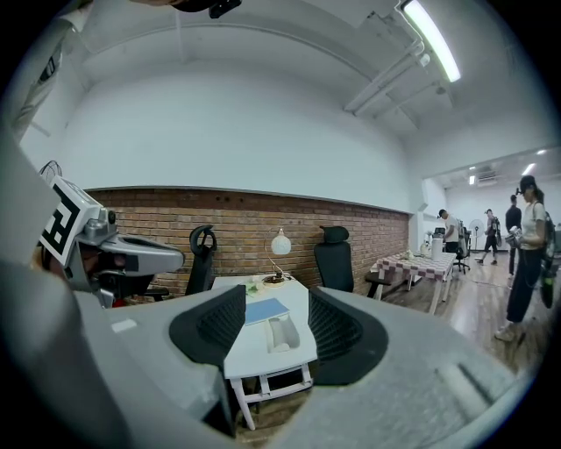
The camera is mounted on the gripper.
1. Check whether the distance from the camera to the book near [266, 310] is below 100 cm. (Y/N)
Y
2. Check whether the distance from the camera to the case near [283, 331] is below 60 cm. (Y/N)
Y
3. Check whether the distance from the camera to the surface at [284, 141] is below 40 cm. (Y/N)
N
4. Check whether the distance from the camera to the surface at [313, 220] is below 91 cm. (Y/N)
N
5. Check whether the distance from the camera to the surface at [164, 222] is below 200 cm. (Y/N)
Y
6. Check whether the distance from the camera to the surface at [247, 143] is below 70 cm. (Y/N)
N
